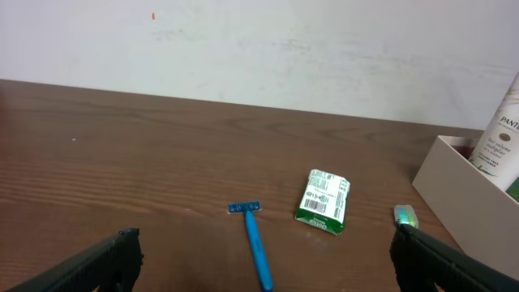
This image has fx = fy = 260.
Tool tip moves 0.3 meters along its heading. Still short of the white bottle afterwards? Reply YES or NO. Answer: NO
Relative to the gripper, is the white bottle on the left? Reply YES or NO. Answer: NO
